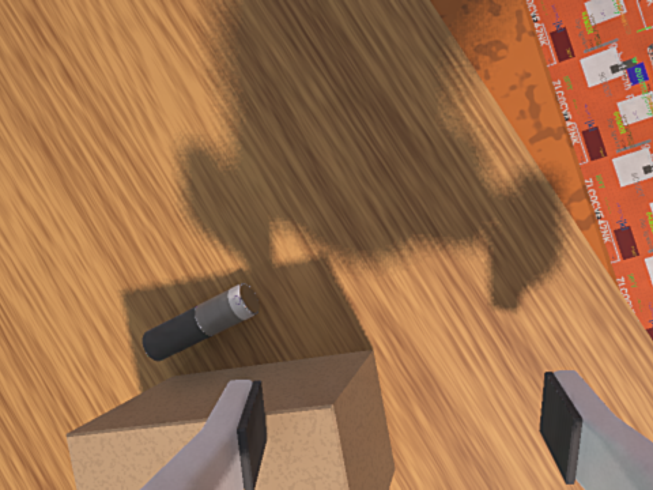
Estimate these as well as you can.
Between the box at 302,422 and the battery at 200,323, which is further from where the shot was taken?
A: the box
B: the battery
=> B
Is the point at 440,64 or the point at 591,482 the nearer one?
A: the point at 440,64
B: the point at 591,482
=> B
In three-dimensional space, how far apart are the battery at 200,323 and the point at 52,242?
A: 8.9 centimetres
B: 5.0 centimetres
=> A
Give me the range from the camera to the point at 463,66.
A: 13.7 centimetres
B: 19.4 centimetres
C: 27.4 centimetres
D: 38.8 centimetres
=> B
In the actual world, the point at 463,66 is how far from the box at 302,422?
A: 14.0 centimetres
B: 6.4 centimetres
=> A
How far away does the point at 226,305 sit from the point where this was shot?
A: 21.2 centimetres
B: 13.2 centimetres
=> A
